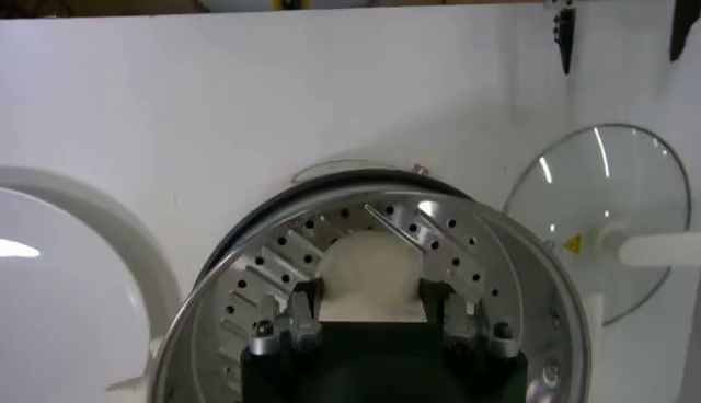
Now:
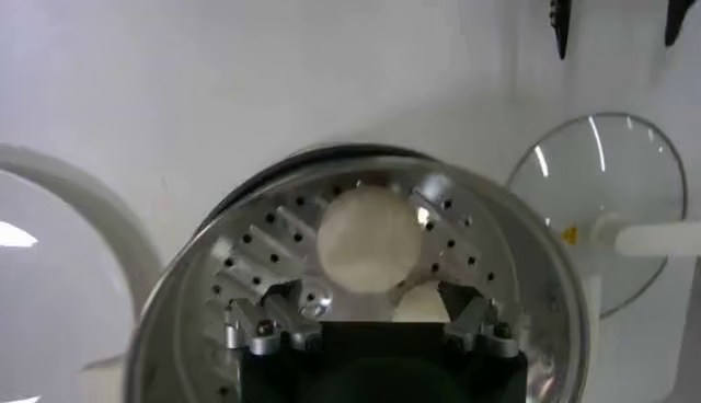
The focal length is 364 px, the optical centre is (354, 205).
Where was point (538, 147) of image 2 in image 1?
[542, 158]
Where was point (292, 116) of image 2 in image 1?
[300, 133]
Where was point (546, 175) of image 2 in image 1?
[550, 182]
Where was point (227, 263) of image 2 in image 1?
[240, 284]
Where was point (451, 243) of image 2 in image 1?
[456, 261]
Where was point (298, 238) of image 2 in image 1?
[308, 259]
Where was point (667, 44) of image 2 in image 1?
[672, 59]
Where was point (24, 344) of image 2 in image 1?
[45, 356]
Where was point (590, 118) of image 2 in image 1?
[595, 129]
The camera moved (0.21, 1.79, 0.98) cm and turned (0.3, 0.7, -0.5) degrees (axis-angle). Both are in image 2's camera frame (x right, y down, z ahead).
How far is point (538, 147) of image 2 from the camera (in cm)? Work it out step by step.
Match in image 1: (542, 158)
Lens distortion: small
With the camera's turn undone = (542, 158) rotated by (-0.3, -0.7, 0.5) degrees = (537, 162)
Disparity in y = 162 - 147 = 15 px
Pixels from centre = 162 - 205 = -43 px
Depth = (focal length * move down - pixels from centre * move ahead) / disparity = (364 * 1.79 - (-43) * 0.98) / 15 = (651.56 - (-42.14)) / 15 = 693.7 / 15 = 46.2 cm
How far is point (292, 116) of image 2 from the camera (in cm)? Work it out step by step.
Match in image 1: (300, 133)
Lens distortion: small
With the camera's turn undone = (300, 133) rotated by (-0.3, -0.7, 0.5) degrees = (296, 134)
Disparity in y = 134 - 116 = 18 px
Pixels from centre = 134 - 205 = -71 px
Depth = (focal length * move down - pixels from centre * move ahead) / disparity = (364 * 1.79 - (-71) * 0.98) / 18 = (651.56 - (-69.58)) / 18 = 721.14 / 18 = 40.1 cm
